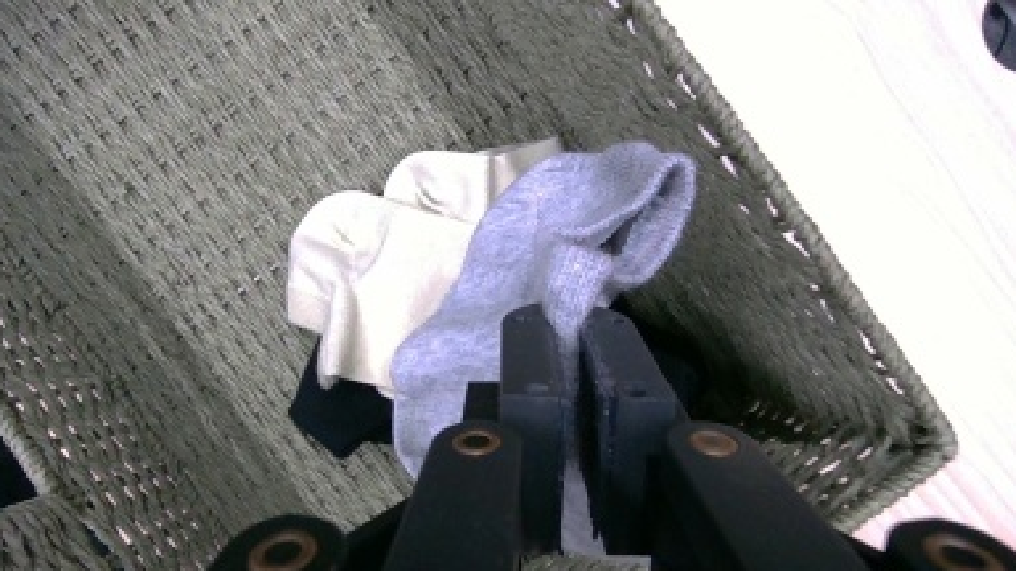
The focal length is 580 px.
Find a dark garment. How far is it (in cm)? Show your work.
Location: (342, 416)
Edge pixels: (301, 380), (381, 442)
Apparent size = sqrt((381 - 301)**2 + (442 - 380)**2) = 101 px
Actual size ~ 4.4 cm
Distance from the camera = focal length * actual size / apparent size = 580 * 4.4 / 101 = 25.3 cm
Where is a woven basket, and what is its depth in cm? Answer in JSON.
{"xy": [165, 120], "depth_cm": 27.3}
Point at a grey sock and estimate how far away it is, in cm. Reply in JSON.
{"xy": [578, 233], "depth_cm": 12.1}
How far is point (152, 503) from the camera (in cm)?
24.9
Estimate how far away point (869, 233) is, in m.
0.29
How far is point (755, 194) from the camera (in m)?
0.17
